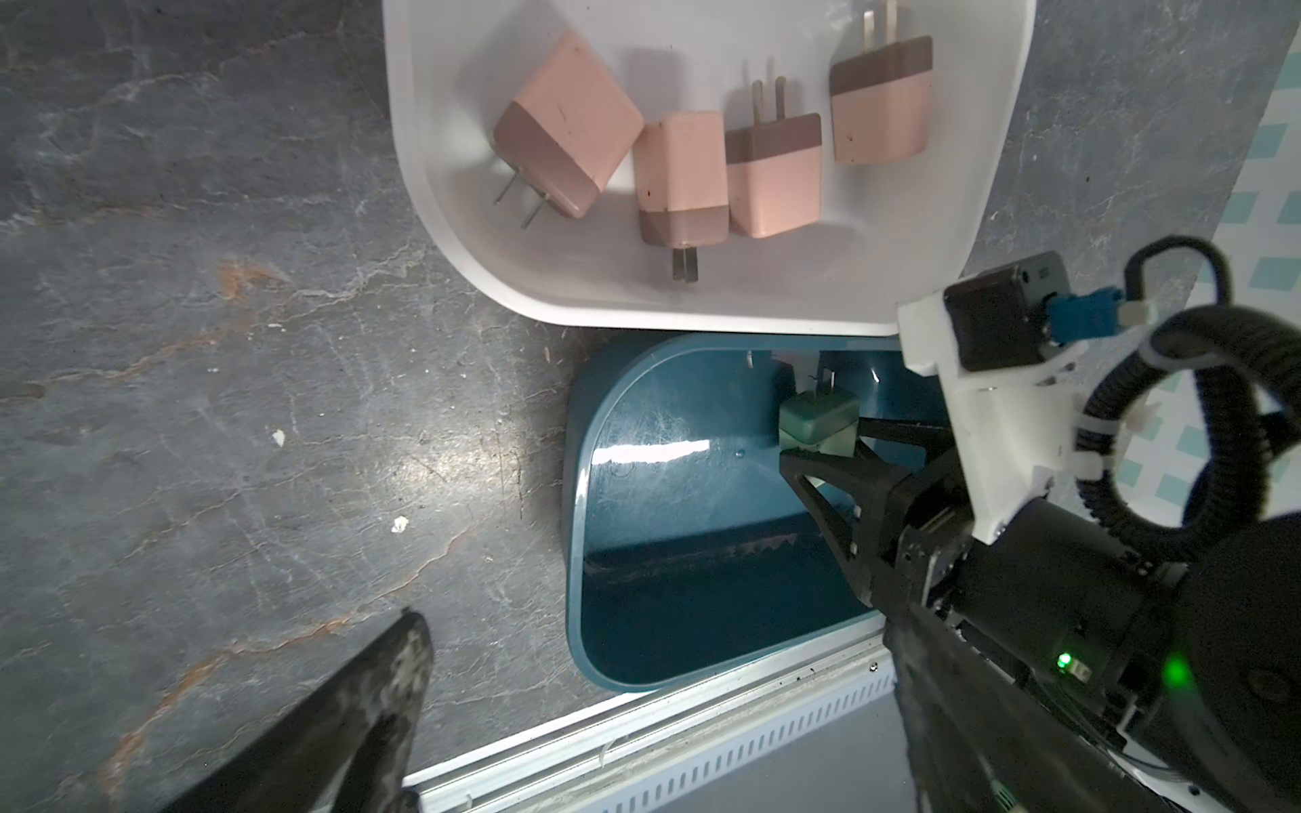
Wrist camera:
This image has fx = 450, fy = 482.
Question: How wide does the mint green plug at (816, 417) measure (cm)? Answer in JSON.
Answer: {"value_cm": 4}

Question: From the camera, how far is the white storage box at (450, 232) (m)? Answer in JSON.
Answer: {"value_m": 0.13}

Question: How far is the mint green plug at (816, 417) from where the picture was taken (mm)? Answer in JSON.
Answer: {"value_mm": 252}

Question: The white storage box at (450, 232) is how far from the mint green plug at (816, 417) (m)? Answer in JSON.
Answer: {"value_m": 0.20}

